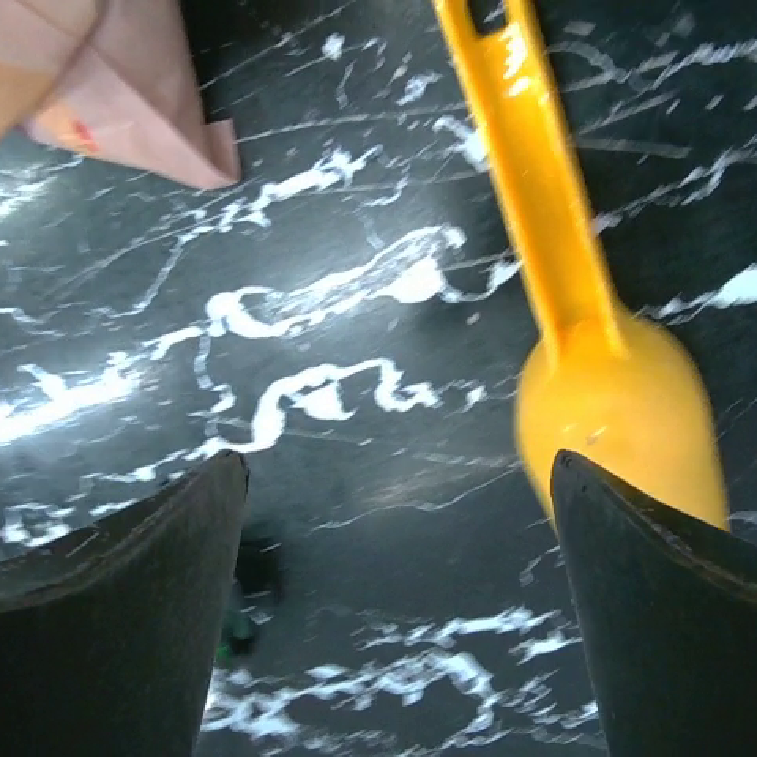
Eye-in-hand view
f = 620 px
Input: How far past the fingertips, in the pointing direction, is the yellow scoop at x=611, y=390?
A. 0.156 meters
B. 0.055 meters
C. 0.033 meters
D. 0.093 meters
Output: C. 0.033 meters
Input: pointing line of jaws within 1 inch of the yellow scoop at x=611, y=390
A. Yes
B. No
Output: B. No
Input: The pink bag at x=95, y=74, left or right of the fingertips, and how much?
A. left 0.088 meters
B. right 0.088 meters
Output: A. left 0.088 meters
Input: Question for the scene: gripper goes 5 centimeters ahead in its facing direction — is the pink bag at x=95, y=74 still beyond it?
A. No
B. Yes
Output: B. Yes
